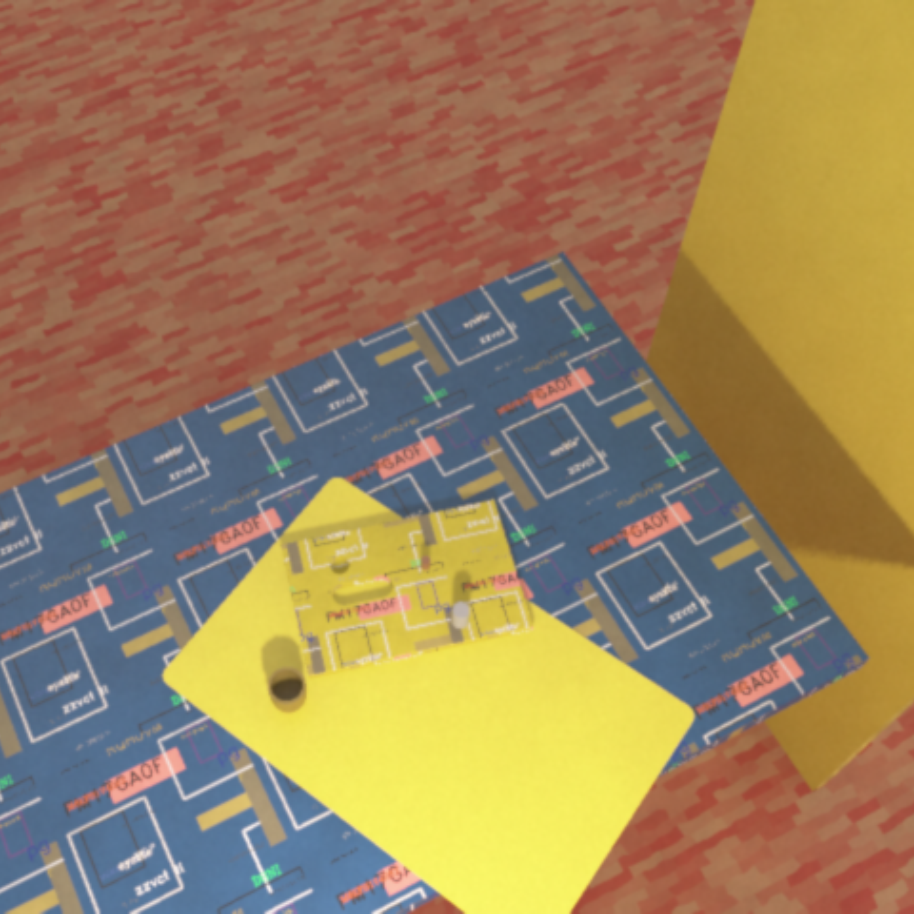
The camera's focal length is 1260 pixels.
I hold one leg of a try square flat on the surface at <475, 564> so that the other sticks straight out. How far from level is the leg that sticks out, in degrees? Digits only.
90
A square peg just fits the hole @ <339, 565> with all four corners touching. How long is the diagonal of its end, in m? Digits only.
0.017
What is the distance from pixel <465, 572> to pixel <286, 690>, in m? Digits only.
0.192
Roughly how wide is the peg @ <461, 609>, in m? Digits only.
0.015
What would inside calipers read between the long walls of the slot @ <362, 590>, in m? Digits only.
0.021
